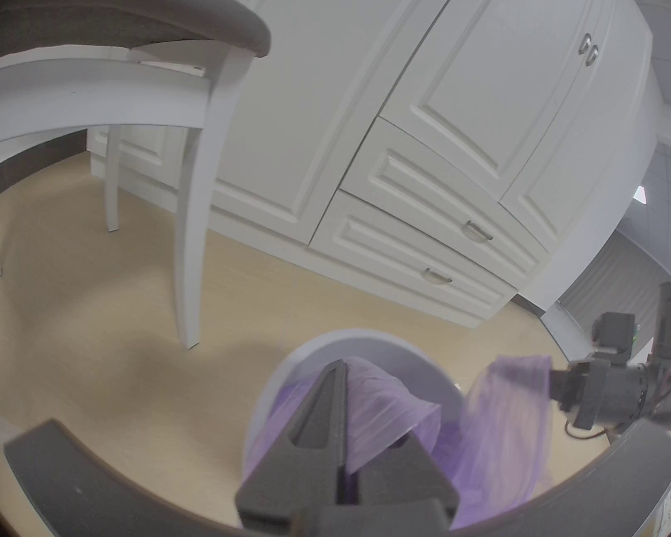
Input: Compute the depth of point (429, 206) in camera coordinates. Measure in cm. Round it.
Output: 49
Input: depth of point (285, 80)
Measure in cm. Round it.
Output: 34
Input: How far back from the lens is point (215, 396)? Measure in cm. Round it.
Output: 29
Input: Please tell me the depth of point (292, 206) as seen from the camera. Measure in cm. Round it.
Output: 51
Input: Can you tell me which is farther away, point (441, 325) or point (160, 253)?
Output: point (441, 325)
